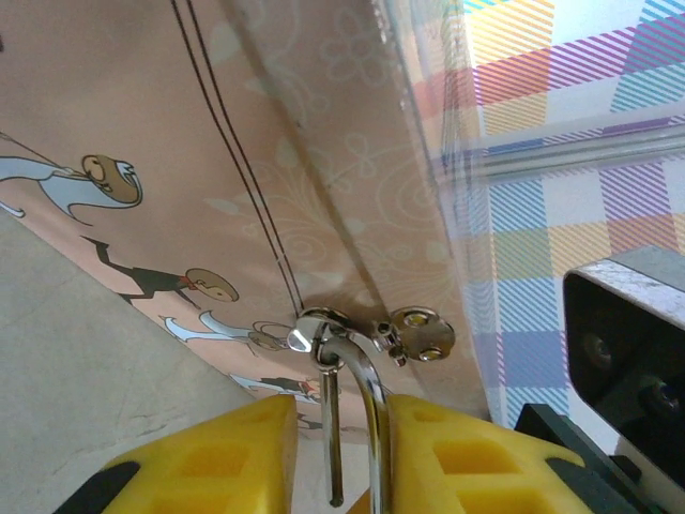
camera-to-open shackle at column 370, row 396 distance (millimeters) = 85
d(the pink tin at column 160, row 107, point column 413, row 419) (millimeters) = 65
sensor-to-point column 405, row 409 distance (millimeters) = 80
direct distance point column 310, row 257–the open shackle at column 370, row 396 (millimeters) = 32
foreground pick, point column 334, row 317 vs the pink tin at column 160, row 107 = pink tin at column 160, row 107
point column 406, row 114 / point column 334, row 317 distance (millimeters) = 49
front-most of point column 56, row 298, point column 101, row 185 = point column 101, row 185
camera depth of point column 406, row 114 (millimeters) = 49
